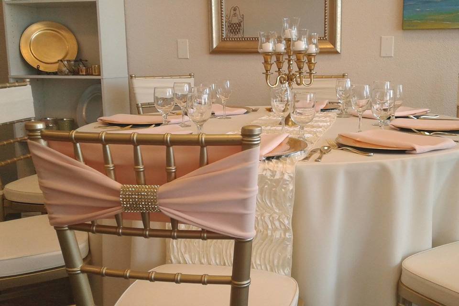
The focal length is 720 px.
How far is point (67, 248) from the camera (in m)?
1.840
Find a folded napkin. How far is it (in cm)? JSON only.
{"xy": [402, 140], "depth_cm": 233.5}
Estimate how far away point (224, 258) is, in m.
2.192
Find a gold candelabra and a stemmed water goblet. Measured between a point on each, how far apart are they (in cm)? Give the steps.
Gold candelabra: at (290, 72), depth ≈ 275.0 cm
Stemmed water goblet: at (303, 110), depth ≈ 240.4 cm
Gap in the image plane ≈ 16.4 cm
Depth gap = 275.0 - 240.4 = 34.6 cm
Distance = √(gap in the image plane² + depth gap²) = √(16.4² + 34.6²) = 38.3 cm
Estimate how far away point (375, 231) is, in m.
2.159
